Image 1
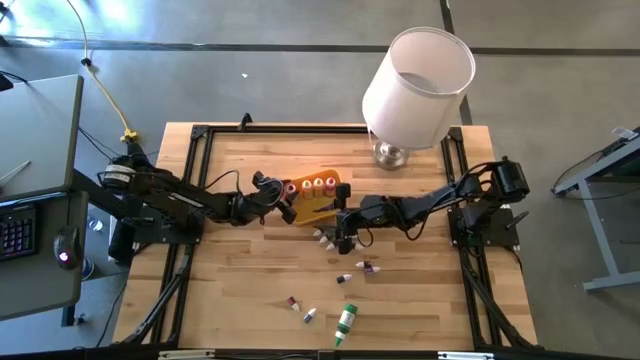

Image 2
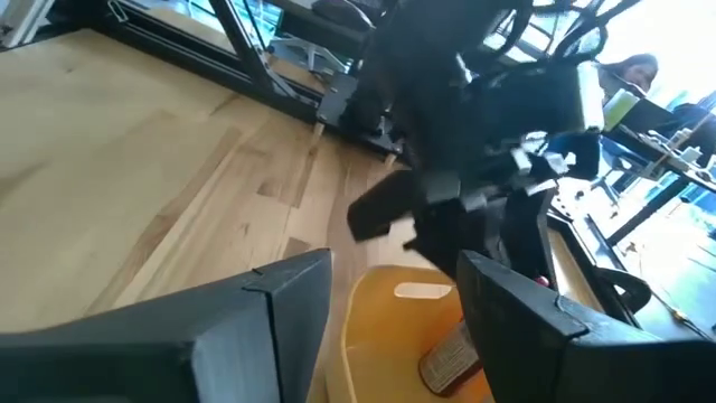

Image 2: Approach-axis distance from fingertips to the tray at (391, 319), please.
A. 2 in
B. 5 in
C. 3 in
B.
